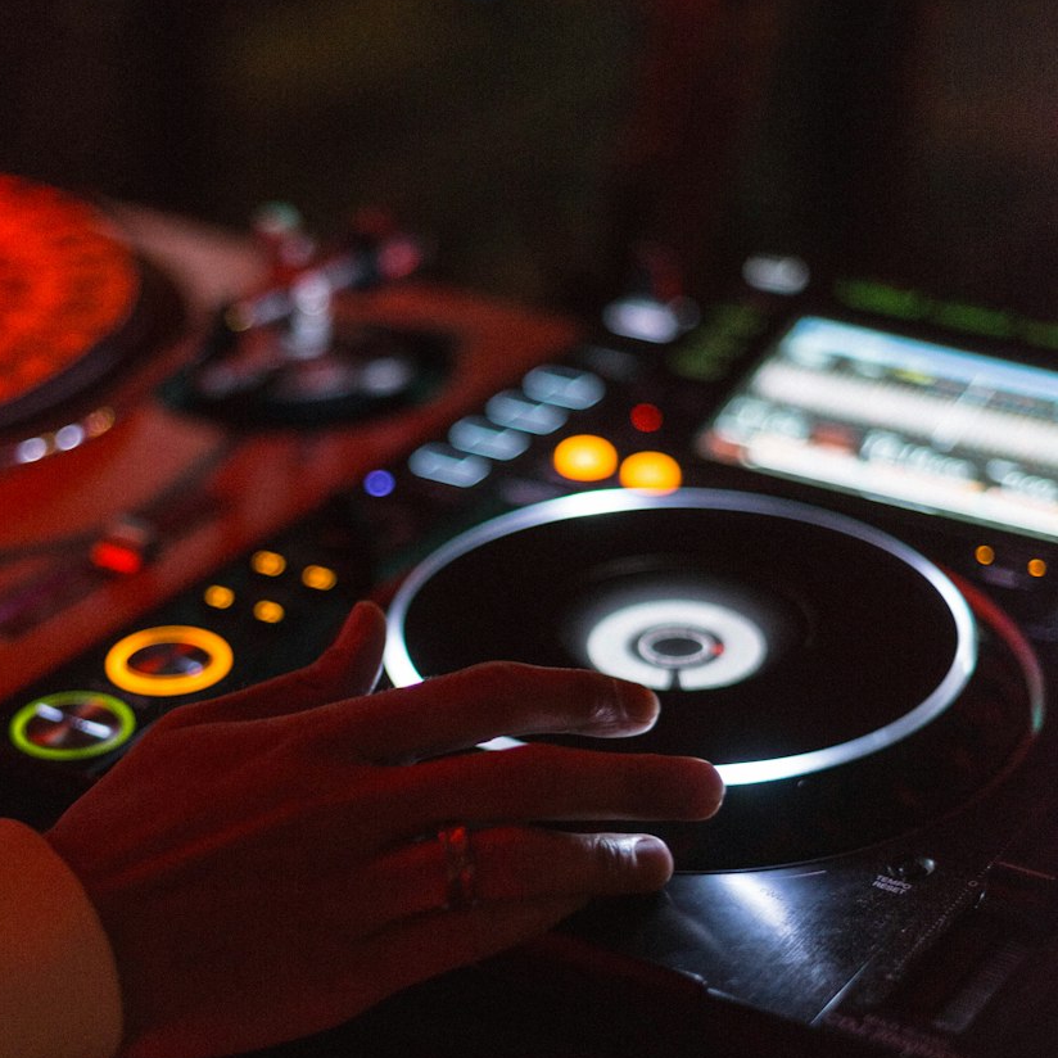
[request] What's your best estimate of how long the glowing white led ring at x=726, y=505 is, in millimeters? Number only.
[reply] 171
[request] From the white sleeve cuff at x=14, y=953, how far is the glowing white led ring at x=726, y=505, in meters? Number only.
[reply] 0.307
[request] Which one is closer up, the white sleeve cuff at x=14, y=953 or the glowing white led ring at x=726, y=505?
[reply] white sleeve cuff
